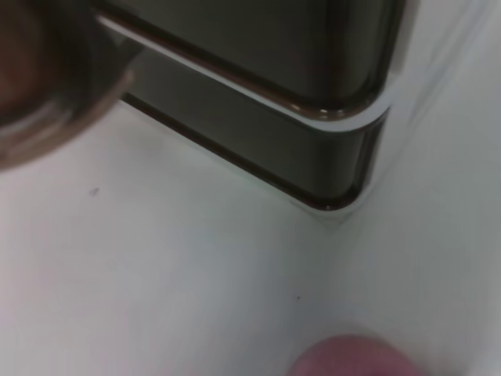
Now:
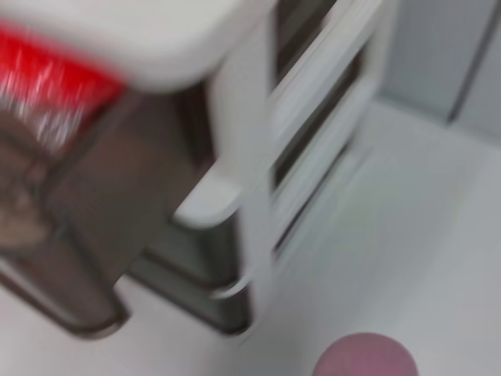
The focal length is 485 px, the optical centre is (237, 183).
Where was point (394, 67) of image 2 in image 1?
out of view
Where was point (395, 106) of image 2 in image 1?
out of view
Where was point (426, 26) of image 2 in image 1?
out of view
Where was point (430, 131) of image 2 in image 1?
out of view
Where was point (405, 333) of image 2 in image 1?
out of view
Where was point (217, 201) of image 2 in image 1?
out of view
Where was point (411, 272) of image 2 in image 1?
out of view
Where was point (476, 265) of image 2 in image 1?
out of view
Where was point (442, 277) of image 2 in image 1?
out of view
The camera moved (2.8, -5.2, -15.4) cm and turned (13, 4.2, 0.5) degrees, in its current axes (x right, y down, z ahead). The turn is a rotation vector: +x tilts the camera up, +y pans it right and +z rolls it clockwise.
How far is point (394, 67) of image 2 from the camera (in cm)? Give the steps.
In image 1: out of view, so can't triangulate
Estimated depth ≈ 49.0 cm
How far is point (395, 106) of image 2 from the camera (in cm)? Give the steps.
In image 1: out of view, so can't triangulate
Estimated depth ≈ 49.5 cm
